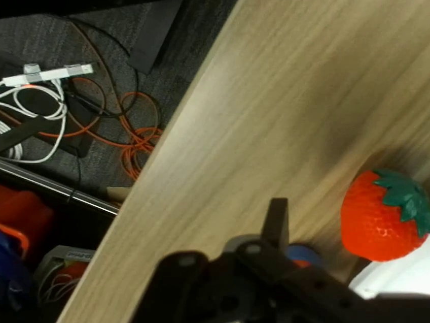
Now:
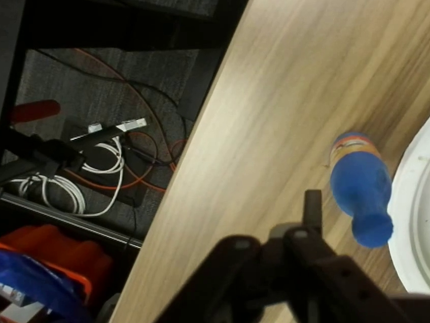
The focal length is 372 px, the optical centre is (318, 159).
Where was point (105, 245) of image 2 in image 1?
[46, 197]
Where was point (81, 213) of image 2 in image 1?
[18, 158]
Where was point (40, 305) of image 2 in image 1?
out of view
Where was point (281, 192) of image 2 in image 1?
hidden
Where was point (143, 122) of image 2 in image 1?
[89, 69]
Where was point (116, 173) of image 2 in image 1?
[57, 120]
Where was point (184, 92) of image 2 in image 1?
[137, 40]
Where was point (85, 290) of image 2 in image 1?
[22, 245]
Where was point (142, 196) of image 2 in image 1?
[87, 147]
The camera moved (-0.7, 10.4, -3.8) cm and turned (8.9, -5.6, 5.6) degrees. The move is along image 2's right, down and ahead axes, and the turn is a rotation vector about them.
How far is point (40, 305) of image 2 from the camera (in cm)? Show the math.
In image 1: out of view, so can't triangulate
Depth ~ 115.4 cm
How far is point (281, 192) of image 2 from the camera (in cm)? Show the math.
In image 1: hidden, so can't triangulate
Depth ~ 26.8 cm
